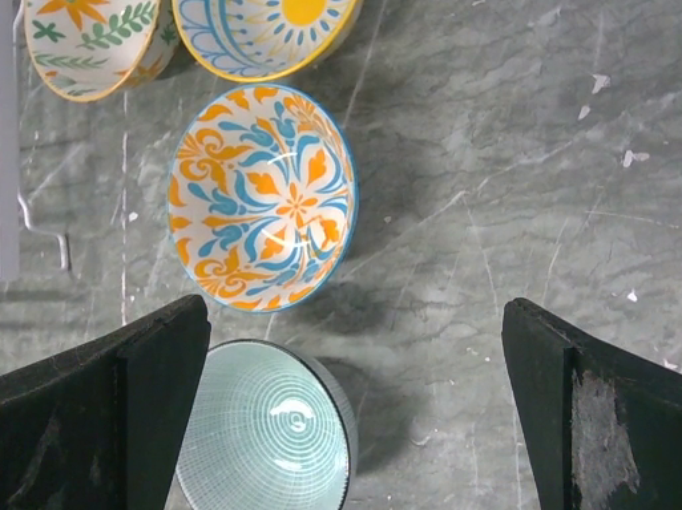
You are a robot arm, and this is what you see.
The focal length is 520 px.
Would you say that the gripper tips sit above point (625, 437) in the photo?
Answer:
Yes.
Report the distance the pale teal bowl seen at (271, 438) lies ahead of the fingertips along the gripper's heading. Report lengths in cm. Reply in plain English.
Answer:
Along the gripper's pointing direction, the pale teal bowl seen at (271, 438) lies ahead of the fingertips by 2.7 cm.
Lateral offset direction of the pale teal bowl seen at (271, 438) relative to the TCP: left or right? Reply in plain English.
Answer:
To center on the pale teal bowl seen at (271, 438), the arm must translate left.
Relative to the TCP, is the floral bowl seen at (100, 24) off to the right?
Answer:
no
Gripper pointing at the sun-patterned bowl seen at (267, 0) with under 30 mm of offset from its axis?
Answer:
no
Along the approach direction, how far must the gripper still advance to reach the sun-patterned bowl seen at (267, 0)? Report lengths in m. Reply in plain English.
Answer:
Counting only the direction the gripper points, the sun-patterned bowl seen at (267, 0) is ahead of the jaw tips by 0.239 m.
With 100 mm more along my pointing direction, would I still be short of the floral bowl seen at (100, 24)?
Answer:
yes
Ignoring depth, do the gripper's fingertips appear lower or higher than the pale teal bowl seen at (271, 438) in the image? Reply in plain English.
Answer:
The gripper's fingertips are higher in the image.
